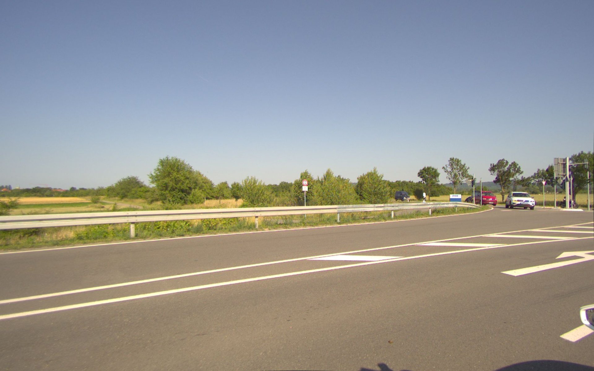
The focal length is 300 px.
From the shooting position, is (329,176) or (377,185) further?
(329,176)

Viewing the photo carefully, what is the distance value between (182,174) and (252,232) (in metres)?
54.2

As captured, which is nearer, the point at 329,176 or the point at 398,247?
the point at 398,247

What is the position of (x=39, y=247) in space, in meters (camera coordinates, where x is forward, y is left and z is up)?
(7.17, 6.12, -1.35)

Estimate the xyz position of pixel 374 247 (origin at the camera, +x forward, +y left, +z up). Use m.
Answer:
(7.47, -1.84, -1.41)

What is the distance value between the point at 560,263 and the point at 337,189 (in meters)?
29.3

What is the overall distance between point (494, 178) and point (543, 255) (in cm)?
7608

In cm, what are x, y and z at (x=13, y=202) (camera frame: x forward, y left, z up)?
(1944, 1824, -93)

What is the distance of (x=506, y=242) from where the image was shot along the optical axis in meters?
8.52

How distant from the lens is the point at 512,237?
9.50 meters

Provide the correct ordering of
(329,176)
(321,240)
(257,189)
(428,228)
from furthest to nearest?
(329,176) → (257,189) → (428,228) → (321,240)

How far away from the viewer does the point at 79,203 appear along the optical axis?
250ft

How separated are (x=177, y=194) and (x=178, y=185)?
1846 millimetres

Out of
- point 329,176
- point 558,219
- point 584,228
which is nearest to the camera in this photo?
point 584,228

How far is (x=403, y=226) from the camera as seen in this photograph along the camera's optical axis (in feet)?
39.0

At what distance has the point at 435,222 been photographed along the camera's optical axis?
13.4 meters

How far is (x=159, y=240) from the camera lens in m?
7.87

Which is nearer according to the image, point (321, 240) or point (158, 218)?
point (321, 240)

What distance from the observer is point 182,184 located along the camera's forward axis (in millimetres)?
59784

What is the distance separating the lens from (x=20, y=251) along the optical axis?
22.0ft

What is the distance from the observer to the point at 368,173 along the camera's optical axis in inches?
1733

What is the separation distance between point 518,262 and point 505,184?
7549 cm

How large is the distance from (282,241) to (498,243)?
5.89 m
